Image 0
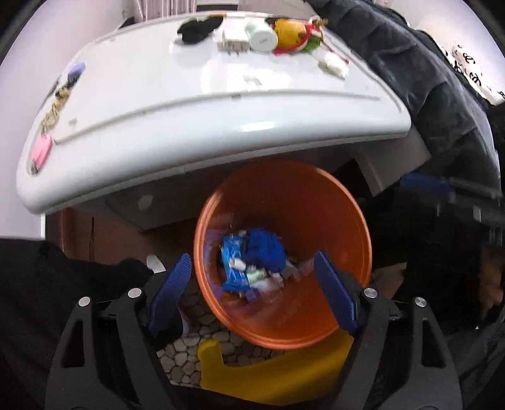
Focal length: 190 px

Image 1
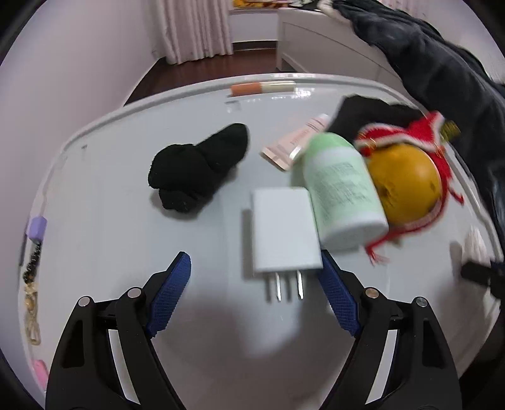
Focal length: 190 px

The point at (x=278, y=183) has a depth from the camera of 0.149 m.
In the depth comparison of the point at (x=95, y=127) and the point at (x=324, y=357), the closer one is the point at (x=324, y=357).
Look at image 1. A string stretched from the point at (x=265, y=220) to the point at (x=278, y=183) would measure 0.049 m.
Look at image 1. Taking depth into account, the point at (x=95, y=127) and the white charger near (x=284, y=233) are 0.315 m apart.
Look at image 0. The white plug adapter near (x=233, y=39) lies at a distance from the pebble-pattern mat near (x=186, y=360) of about 0.646 m.
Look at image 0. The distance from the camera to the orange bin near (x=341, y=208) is 0.267 m.
